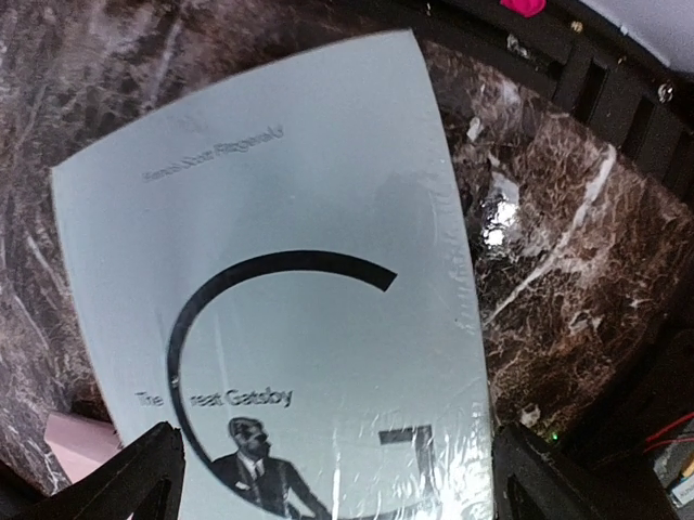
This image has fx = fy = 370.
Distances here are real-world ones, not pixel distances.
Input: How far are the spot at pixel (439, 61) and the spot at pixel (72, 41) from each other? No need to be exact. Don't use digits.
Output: Sixteen centimetres.
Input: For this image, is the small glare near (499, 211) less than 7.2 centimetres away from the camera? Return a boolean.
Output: False
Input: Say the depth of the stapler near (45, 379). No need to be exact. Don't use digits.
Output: No stapler in this image.
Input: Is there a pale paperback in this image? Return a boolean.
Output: True
